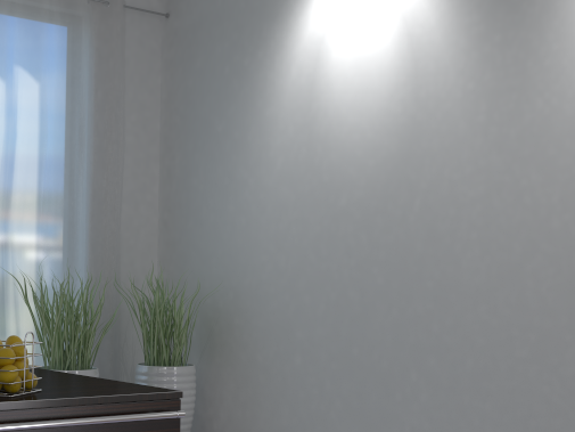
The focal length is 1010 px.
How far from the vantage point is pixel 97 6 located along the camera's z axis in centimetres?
684

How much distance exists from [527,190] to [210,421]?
2764 mm

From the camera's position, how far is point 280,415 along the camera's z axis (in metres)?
6.08

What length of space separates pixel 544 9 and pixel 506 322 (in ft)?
4.86

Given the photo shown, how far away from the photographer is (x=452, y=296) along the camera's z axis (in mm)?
5195

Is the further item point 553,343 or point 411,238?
point 411,238

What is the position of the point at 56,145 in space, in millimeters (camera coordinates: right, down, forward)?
(-1520, -467, 6568)

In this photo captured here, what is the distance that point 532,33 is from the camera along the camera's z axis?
495cm

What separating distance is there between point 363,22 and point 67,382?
3299 mm

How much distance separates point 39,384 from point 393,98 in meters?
3.10

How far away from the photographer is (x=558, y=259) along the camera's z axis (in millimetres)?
4764

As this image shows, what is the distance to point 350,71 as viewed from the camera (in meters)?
5.83

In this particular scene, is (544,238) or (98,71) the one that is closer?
(544,238)

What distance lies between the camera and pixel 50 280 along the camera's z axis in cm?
650

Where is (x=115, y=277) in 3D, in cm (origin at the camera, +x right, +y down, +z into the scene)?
(-111, 40, 647)

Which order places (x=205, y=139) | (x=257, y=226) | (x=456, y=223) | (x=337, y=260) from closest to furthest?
1. (x=456, y=223)
2. (x=337, y=260)
3. (x=257, y=226)
4. (x=205, y=139)

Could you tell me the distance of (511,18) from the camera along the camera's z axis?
16.5 ft

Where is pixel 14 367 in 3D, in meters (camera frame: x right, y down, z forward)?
(-0.75, 0.41, 2.70)

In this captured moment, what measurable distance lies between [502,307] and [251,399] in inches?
77.2

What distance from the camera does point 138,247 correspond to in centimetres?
702

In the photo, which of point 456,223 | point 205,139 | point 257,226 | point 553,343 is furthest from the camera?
point 205,139

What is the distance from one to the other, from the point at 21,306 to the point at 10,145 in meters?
1.03

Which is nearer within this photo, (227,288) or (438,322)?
(438,322)
